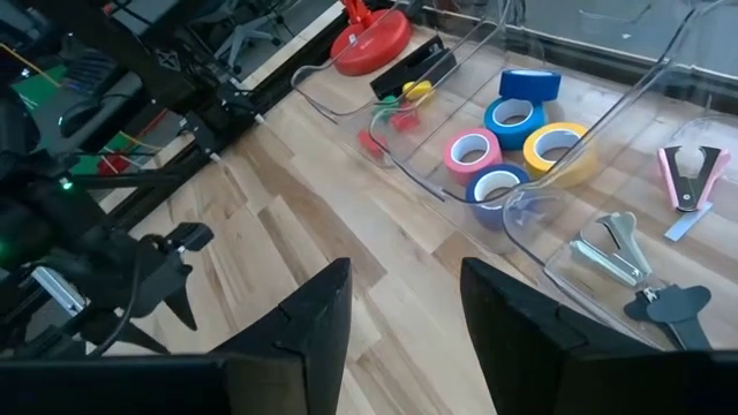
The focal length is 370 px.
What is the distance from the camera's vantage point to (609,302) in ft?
0.960

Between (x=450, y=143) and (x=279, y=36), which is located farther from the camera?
(x=279, y=36)

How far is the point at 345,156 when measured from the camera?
1.759 feet

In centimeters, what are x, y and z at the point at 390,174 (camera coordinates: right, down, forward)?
(2.0, -4.2, 47.6)

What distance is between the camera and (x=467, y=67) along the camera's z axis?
52.5 centimetres

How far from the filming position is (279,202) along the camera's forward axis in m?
0.542

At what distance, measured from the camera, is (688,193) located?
0.296m

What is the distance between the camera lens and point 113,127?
102.7 cm

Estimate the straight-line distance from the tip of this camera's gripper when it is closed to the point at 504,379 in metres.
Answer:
0.039

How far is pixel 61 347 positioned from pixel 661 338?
0.470 metres

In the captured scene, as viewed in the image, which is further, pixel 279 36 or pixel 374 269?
pixel 279 36

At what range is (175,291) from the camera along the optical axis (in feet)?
1.266

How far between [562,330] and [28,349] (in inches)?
16.29

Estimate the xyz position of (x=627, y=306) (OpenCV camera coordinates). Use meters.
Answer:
(0.194, 0.076, 0.283)

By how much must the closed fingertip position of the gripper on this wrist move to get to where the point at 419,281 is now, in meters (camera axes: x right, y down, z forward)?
(0.034, 0.056, 0.266)

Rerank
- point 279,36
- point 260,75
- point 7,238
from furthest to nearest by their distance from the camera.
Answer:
point 279,36 > point 260,75 > point 7,238

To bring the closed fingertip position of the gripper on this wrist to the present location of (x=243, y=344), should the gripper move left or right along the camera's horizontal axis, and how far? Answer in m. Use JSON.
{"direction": "left", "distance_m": 0.032}

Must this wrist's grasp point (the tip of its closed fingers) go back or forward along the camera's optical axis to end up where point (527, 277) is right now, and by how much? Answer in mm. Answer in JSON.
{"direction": "forward", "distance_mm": 223}

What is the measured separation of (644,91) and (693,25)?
0.061m

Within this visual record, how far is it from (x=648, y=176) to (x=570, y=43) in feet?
0.636

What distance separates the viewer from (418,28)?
2.098ft

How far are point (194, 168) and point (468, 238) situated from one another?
554 mm

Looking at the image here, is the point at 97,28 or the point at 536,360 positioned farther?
the point at 97,28

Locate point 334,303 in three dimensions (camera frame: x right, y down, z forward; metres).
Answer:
(-0.008, 0.020, 0.078)

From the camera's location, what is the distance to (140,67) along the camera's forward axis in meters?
0.550

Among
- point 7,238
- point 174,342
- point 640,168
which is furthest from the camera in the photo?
point 174,342

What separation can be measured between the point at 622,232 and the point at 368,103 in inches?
15.74
